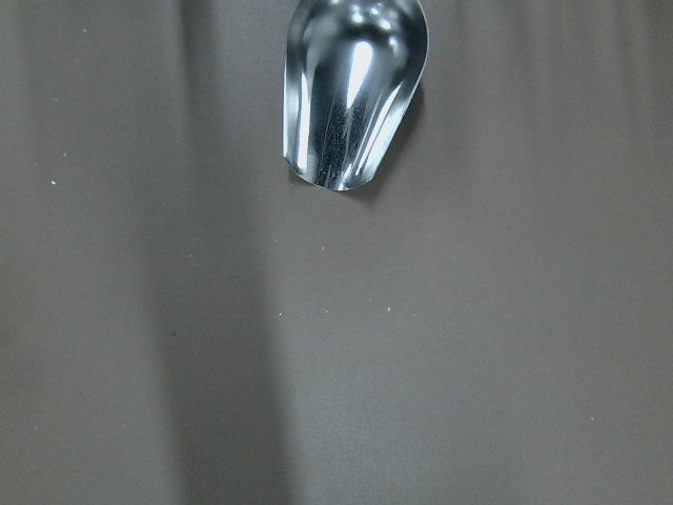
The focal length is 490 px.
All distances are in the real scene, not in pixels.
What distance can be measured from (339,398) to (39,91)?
0.328 meters

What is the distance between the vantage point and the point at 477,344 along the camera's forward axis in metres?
0.372

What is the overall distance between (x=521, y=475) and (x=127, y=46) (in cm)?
44.5

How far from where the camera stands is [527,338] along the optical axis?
37.2 cm

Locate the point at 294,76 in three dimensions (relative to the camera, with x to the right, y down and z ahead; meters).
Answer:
(-0.030, -0.123, 0.343)

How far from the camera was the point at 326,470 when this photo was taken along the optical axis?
14.80 inches

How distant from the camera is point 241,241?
1.220 feet

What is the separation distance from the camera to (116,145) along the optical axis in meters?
0.371

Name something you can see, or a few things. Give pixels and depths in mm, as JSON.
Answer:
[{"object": "metal scoop", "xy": [352, 94], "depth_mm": 346}]

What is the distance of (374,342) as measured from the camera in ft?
1.224

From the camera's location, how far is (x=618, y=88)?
366 millimetres

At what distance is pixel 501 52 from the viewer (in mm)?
366

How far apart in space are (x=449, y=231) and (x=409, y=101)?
0.331 feet

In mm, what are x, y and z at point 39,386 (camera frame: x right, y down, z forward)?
(-231, 105, 376)

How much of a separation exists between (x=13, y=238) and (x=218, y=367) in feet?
0.612
